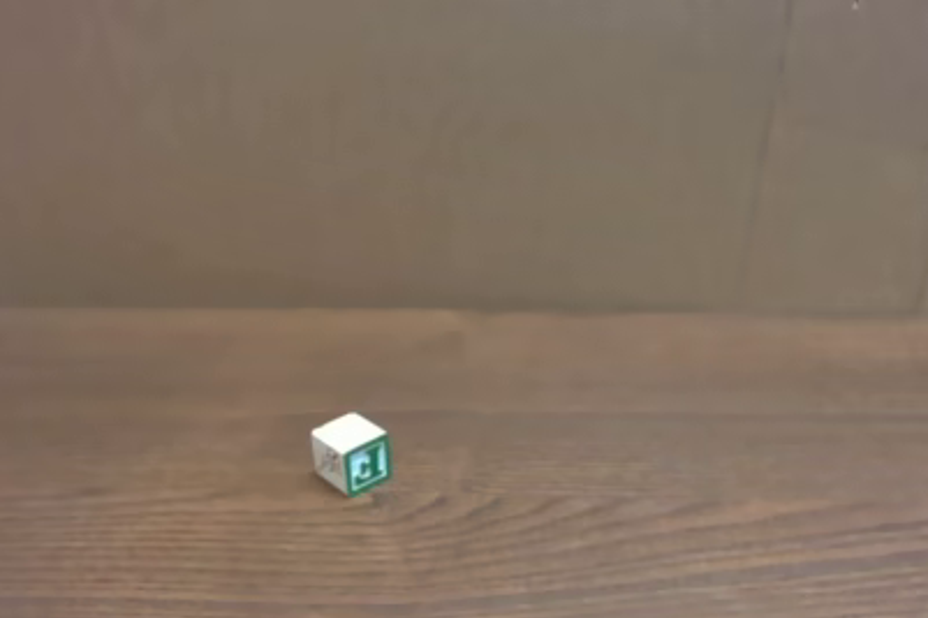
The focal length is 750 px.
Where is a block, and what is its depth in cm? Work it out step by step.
Position in the image: (352, 461)
Opposite edges: (317, 471), (387, 436)
Size in pixels = sqrt((387 - 317)^2 + (471 - 436)^2) = 78 px
Real size ≈ 4.3 cm
Distance from the camera = focal length * real size / size in pixels = 750 * 4.3 / 78 = 41.3 cm
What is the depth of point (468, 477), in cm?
41.2
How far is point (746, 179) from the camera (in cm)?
56.5
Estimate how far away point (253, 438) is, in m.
0.444
